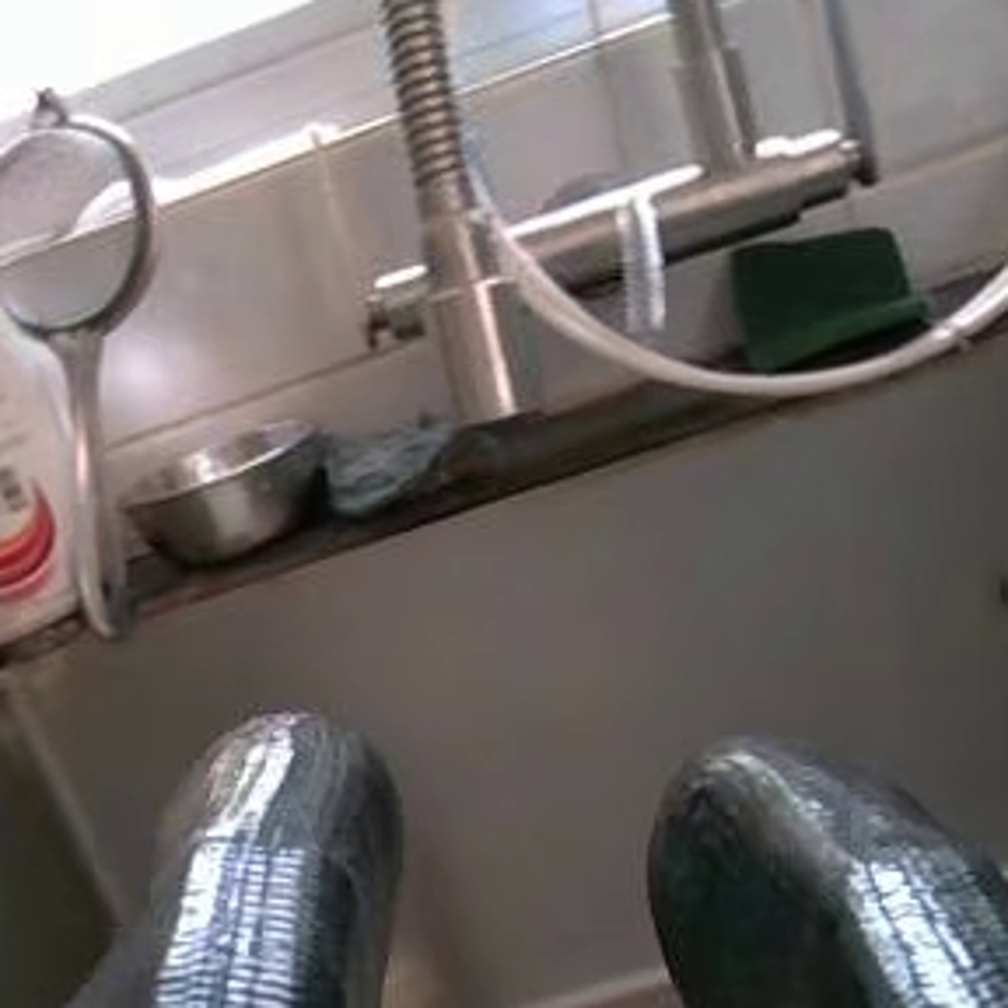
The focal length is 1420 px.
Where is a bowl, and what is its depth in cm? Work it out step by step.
Pixel: (232, 495)
Opposite edges: (150, 537), (319, 452)
Size in pixels = √((319 - 150)² + (537 - 452)²) = 189 px
True size ≈ 6.9 cm
Depth = focal length × true size / size in pixels = 1420 × 6.9 / 189 = 51.8 cm
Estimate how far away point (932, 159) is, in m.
0.50
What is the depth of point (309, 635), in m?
0.53
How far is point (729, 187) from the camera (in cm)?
48.1
